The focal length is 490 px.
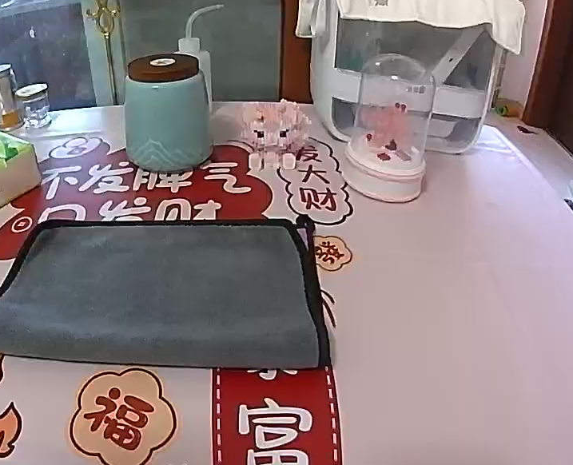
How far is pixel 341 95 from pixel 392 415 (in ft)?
1.485

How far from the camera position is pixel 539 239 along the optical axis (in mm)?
589

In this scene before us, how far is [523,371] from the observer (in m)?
0.409

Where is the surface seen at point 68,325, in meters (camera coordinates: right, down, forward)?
(-0.180, 0.073, 0.371)

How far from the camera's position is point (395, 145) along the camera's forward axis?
0.583m

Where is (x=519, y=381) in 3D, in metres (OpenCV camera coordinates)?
(0.220, 0.120, 0.399)

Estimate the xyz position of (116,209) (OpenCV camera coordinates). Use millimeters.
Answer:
(-194, -31, 545)

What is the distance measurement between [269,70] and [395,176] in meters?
0.388

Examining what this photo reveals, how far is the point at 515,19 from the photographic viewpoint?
1.939ft

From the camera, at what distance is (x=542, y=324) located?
1.516ft

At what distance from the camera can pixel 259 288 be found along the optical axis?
44.0 cm

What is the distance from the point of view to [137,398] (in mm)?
344

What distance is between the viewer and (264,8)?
79.0 centimetres

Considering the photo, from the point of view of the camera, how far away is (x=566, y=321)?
0.471m

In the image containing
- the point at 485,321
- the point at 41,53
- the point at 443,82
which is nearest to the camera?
the point at 485,321

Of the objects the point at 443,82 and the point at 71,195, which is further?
the point at 443,82

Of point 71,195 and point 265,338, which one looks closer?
point 265,338

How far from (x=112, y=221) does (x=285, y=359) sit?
10.03 inches

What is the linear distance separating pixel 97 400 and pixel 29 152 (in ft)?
1.204

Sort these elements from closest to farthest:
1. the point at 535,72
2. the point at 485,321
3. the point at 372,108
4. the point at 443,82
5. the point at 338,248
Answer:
the point at 485,321 < the point at 338,248 < the point at 372,108 < the point at 443,82 < the point at 535,72

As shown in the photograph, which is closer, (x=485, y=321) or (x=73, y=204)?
(x=485, y=321)

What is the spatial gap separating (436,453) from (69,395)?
291 millimetres

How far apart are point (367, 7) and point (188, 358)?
47.7cm
